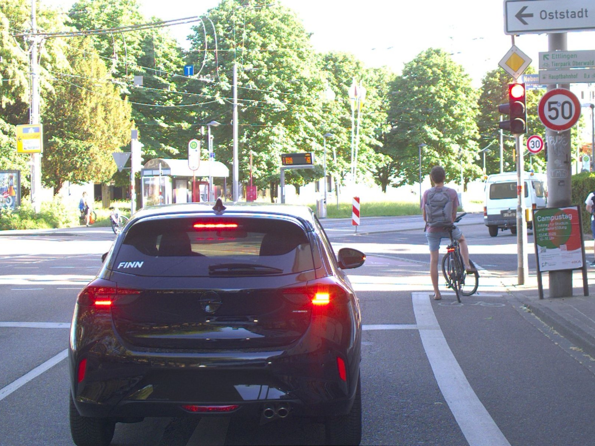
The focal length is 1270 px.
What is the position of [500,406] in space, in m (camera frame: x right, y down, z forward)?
(1.46, 1.31, 9.15)

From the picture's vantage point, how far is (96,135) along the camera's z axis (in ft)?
207

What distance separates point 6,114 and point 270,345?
55.3m

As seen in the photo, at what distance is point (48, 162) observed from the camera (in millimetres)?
55713

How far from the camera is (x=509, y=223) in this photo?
44.6m

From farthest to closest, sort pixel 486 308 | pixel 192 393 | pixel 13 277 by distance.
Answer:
pixel 13 277, pixel 486 308, pixel 192 393

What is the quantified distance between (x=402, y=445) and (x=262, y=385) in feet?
4.16

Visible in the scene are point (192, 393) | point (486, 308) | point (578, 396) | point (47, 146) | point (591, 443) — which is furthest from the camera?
point (47, 146)

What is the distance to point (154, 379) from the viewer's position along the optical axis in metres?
6.97

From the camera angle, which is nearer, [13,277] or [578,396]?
[578,396]

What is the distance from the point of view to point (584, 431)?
8.17m

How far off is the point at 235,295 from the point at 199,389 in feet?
1.78

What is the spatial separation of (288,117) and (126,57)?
10.4 meters

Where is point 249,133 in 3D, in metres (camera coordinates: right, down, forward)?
(-2.87, -5.34, 76.17)

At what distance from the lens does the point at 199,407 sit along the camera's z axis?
6876mm

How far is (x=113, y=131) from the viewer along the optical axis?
2489 inches

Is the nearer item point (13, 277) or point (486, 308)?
point (486, 308)

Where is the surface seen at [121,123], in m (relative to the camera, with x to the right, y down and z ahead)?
(-8.82, -4.94, 63.67)

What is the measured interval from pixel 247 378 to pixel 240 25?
70.0 metres

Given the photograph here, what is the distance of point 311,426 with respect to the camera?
7.22 m

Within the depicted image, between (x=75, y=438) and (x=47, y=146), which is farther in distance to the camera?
(x=47, y=146)

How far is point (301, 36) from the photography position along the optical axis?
75.4 meters

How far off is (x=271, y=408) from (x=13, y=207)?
167ft
